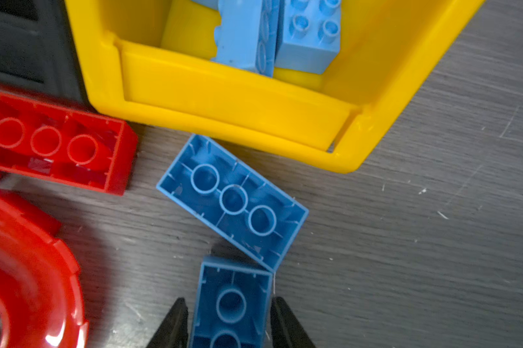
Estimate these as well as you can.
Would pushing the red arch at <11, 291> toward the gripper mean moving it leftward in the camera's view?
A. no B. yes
A.

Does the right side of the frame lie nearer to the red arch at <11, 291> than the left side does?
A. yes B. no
B.

